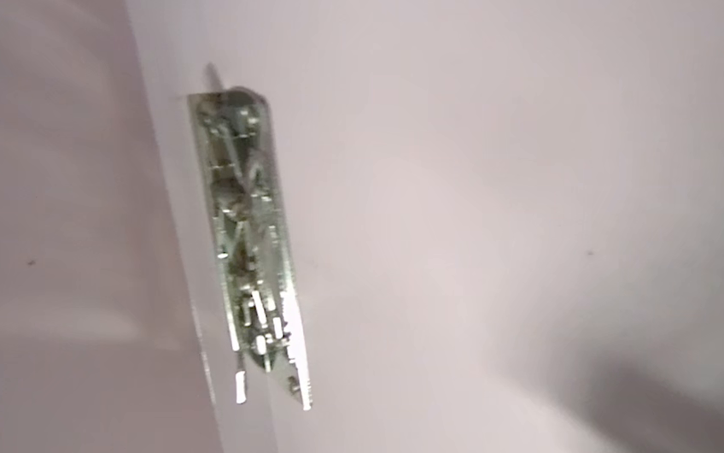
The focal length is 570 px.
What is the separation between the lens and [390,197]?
0.116 metres

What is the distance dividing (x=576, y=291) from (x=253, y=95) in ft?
0.311

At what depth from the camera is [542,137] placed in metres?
0.082

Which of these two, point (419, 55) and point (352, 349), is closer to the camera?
point (419, 55)

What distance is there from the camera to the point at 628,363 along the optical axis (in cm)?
8.4

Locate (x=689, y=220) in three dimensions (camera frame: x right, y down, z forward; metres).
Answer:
(0.043, -0.001, 0.069)

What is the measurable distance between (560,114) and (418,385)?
0.074 m

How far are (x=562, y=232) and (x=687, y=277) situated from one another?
2.0 centimetres

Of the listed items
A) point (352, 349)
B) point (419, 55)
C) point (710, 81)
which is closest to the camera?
point (710, 81)

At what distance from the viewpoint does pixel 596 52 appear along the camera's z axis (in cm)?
7.1

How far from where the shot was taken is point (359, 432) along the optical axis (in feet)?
0.546

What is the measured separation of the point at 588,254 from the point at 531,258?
11 millimetres

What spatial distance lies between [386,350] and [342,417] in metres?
0.044

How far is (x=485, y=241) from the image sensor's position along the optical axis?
9.9 centimetres

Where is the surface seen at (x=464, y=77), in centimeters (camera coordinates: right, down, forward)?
(1.6, -2.1, 9.0)

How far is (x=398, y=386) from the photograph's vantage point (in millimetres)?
140

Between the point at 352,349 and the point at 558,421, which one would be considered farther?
the point at 352,349

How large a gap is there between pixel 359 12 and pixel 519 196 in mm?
42

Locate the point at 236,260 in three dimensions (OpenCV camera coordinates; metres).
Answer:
(-0.036, 0.010, 0.188)

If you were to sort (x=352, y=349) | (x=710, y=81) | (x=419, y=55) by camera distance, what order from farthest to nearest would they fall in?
(x=352, y=349) → (x=419, y=55) → (x=710, y=81)

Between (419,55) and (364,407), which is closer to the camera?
(419,55)

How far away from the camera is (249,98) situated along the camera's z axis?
15.3 centimetres

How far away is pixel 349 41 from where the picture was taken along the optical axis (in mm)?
111
